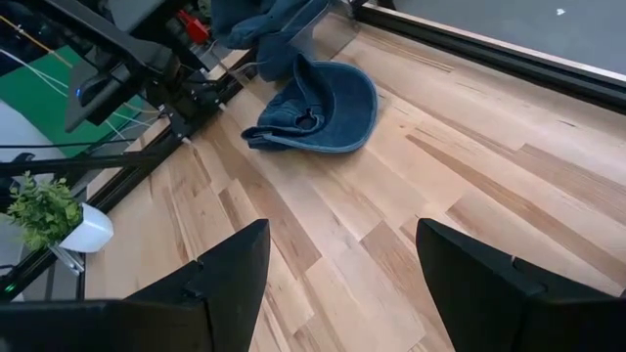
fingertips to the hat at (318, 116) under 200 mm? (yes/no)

no

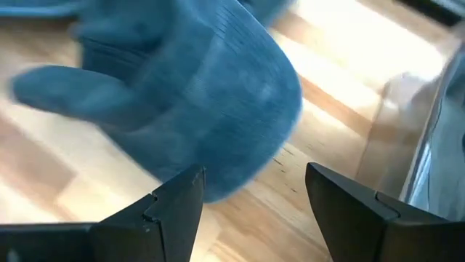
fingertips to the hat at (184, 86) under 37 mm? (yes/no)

no

